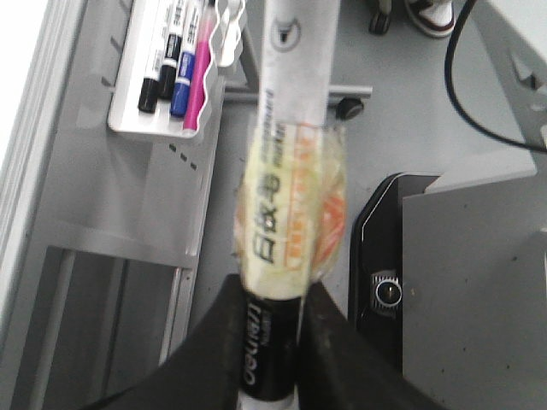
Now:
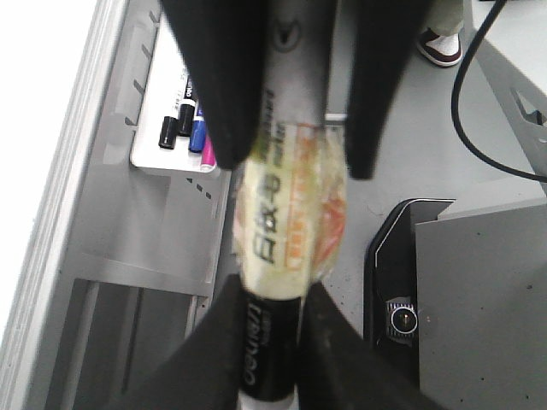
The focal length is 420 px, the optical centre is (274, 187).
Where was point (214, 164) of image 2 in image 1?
[196, 127]
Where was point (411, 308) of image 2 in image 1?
[396, 281]
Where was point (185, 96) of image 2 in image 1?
[166, 56]
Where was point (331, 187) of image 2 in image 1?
moved
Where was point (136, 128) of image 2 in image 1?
[114, 89]
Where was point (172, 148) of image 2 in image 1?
[152, 111]
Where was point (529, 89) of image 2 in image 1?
[525, 54]
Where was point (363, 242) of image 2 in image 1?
[350, 216]
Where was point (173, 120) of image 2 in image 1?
[154, 82]
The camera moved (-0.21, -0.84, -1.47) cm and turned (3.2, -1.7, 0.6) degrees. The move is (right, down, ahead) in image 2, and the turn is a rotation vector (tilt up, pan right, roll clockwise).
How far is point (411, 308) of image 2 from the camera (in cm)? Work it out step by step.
Match in image 1: (396, 281)
Lens distortion: small
Without the rotation = (396, 281) rotated by (-3.2, 1.7, -0.6) degrees = (413, 306)
Shift in x = 413 - 411 = 2 px, too small to triangulate
Depth: about 79.5 cm
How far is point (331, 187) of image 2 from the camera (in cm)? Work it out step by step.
Match in image 1: it moved, so can't triangulate
Depth: about 9.8 cm
